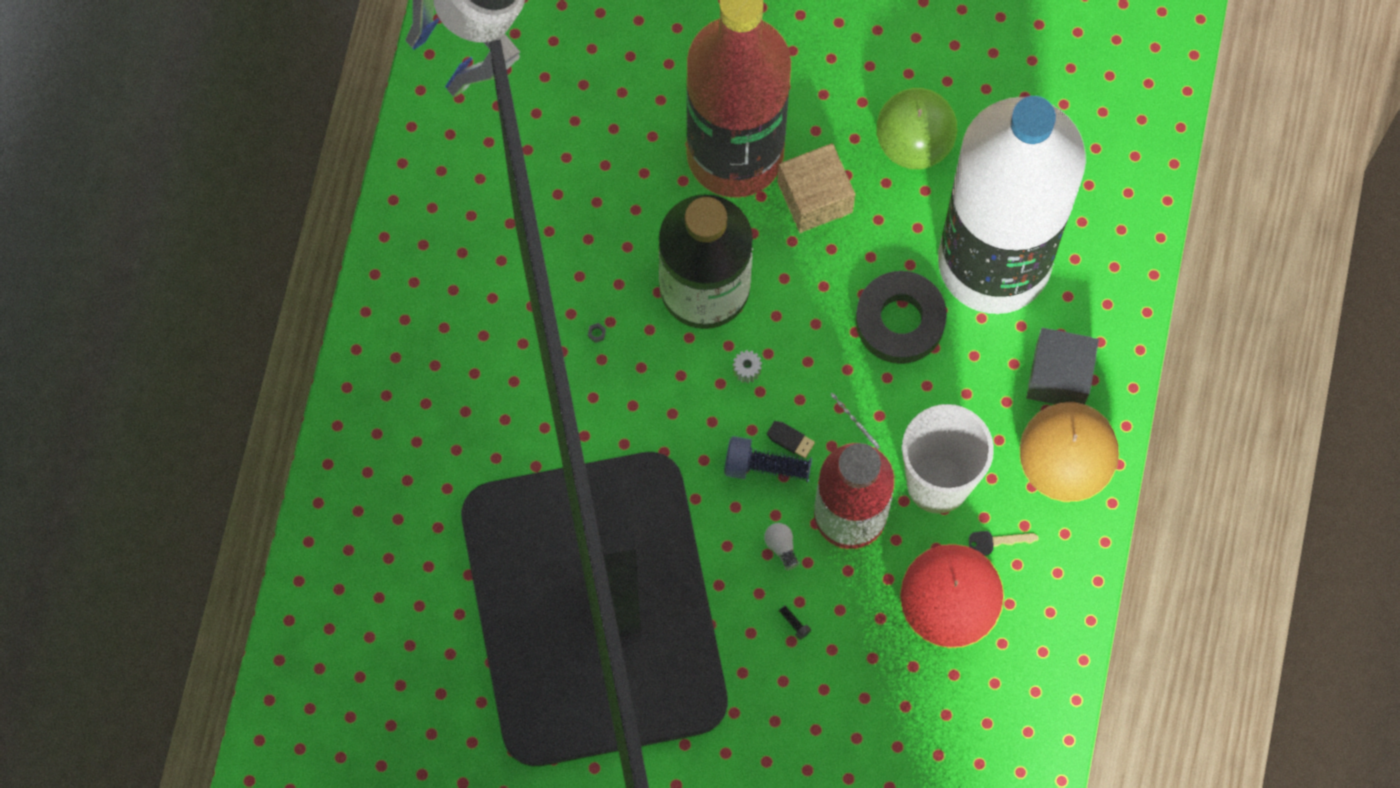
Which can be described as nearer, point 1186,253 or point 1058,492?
point 1058,492

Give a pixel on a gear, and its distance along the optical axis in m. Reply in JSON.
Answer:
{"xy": [745, 372], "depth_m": 2.632}

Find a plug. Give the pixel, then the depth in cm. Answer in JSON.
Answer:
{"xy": [789, 438], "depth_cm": 262.7}

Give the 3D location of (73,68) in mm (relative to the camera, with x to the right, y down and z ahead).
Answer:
(-436, -226, 2412)

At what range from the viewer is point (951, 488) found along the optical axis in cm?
252.0

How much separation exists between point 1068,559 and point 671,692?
0.32 meters

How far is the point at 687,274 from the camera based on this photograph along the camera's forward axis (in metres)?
2.55

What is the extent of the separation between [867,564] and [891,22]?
43.8 cm

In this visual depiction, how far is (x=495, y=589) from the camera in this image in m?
2.59

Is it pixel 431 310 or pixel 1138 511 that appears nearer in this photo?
pixel 431 310

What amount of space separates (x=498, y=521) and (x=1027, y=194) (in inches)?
18.98

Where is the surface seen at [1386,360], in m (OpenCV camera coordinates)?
(0.600, -0.029, 3.030)

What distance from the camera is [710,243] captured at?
2.53m

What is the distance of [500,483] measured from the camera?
261.4cm

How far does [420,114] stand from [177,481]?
0.53m

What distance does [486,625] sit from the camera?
2584mm

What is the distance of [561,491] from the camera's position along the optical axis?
261.3 centimetres

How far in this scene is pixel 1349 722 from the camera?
2.82 metres
